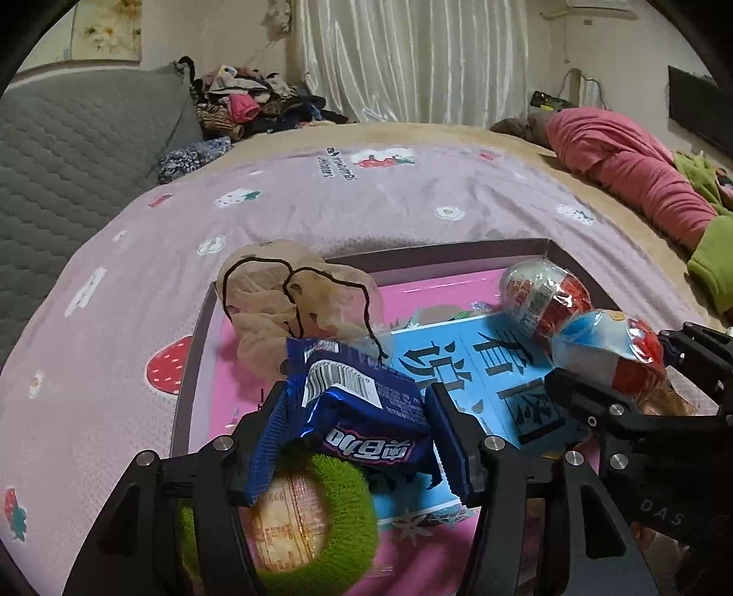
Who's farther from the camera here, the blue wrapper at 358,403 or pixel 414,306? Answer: pixel 414,306
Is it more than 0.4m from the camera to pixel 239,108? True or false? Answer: true
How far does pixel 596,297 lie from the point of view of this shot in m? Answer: 0.176
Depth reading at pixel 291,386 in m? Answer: 0.102
